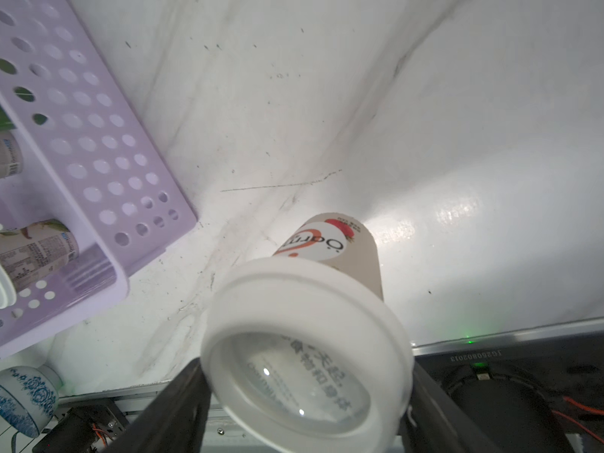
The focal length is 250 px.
(1) The yogurt cup at (22, 255): left or right of the hand?
Solution: left
(2) would 6 centimeters of forward travel leave the gripper short of the yogurt cup at (22, 255)
(yes/no)
Solution: Yes
